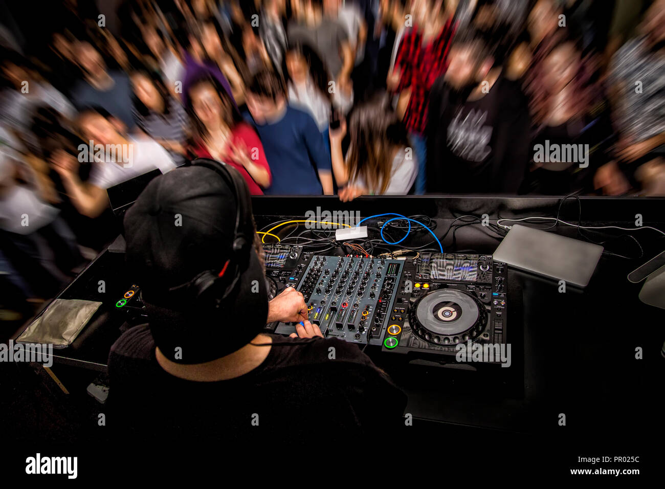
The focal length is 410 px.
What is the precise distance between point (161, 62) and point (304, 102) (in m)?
0.66

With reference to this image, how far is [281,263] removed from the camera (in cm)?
170

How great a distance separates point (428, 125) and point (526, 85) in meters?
0.38

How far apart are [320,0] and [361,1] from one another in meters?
0.15

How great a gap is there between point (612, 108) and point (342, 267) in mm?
1139

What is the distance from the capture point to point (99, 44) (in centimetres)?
181

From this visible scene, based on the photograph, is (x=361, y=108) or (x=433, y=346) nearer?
(x=433, y=346)

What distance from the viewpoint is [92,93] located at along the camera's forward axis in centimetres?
195

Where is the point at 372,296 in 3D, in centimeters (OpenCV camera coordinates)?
(14, 18, 142)

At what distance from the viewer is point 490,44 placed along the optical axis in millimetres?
1457

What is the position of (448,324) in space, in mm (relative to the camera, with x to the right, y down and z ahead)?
(357, 246, 1250)

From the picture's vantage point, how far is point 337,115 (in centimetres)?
176

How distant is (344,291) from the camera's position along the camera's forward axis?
1460mm

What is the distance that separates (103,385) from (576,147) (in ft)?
6.91

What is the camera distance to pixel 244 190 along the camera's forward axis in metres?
0.89

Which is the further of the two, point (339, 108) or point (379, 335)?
point (339, 108)

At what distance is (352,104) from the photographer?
1717mm

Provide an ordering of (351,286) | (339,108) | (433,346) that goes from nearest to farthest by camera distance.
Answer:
(433,346), (351,286), (339,108)

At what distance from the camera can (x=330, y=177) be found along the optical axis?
6.42 ft

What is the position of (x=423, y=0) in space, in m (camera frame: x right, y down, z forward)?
(0.32, -0.86, 1.44)

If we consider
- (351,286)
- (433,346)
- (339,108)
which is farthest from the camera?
(339,108)

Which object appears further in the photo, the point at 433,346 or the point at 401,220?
the point at 401,220

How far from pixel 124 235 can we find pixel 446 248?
1296mm
